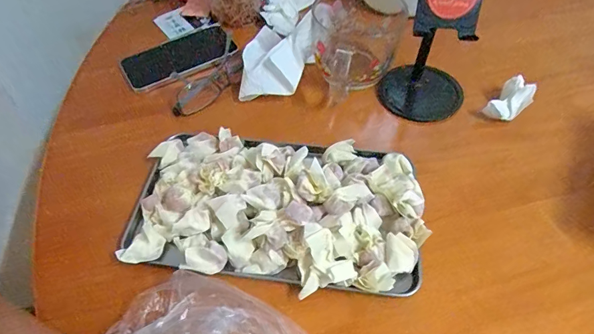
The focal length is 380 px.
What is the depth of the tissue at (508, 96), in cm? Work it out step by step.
Edge pixels: (523, 76), (487, 117)
Physical size: about 6.1 cm
Apparent size = sqrt((523 - 487)^2 + (117 - 76)^2) = 55 px
Depth = focal length * physical size / apparent size = 380 * 6.1 / 55 = 42.1 cm
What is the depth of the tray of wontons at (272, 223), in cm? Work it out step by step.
Edge pixels: (147, 181), (429, 234)
Physical size: about 26.9 cm
Apparent size = sqrt((429 - 147)^2 + (234 - 181)^2) = 287 px
Depth = focal length * physical size / apparent size = 380 * 26.9 / 287 = 35.6 cm
